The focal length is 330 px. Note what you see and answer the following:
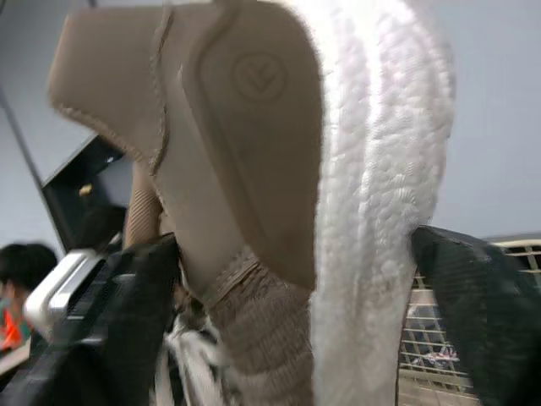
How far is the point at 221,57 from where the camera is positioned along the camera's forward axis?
89 mm

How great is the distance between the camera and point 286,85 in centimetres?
8.8

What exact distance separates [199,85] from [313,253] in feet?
0.18

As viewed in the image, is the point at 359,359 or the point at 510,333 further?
the point at 359,359

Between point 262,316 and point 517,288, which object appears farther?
point 262,316

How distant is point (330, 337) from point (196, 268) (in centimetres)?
4.2

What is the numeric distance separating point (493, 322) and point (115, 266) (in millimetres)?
83

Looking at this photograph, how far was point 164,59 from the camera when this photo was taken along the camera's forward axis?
0.09 m

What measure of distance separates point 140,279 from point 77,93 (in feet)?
0.17

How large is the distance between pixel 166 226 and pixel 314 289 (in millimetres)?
48

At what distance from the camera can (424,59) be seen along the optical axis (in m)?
0.09

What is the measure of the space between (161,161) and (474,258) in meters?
0.08

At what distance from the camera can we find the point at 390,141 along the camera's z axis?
87mm

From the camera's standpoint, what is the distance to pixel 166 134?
8.7cm

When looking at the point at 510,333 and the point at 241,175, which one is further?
the point at 241,175

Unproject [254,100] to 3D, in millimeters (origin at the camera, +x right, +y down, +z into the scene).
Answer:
(-4, -29, 88)

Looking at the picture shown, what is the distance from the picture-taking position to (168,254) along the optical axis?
9.0 centimetres

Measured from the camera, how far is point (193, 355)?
0.330 feet

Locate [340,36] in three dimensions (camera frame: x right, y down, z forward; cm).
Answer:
(1.8, -4.5, 8.6)

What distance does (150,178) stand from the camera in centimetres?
9.1

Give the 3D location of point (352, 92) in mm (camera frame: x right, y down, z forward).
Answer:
(22, -30, 86)
